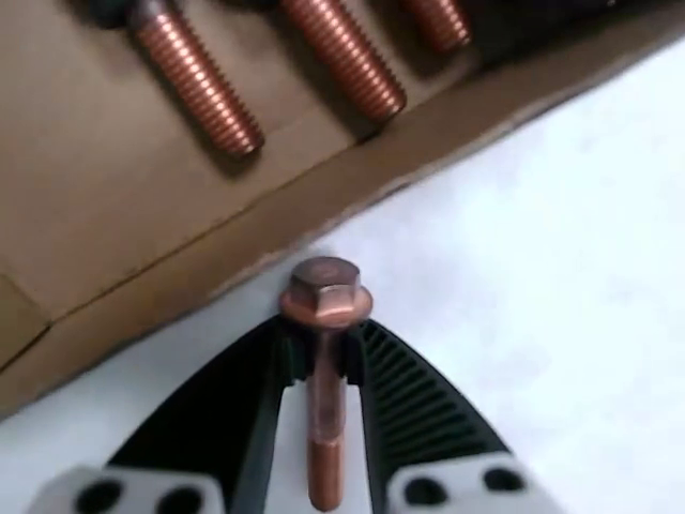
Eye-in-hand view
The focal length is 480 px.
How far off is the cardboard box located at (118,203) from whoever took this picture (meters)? The depth of the cardboard box located at (118,203) is 0.107 m.
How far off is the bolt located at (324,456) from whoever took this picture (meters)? The depth of the bolt located at (324,456) is 0.127 m.
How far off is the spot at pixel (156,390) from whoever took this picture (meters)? The depth of the spot at pixel (156,390) is 0.126 m.
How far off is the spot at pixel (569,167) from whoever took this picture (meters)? The depth of the spot at pixel (569,167) is 0.104 m.
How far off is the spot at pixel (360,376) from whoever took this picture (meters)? The depth of the spot at pixel (360,376) is 0.108 m.
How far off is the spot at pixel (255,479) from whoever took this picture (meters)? The depth of the spot at pixel (255,479) is 0.089 m.
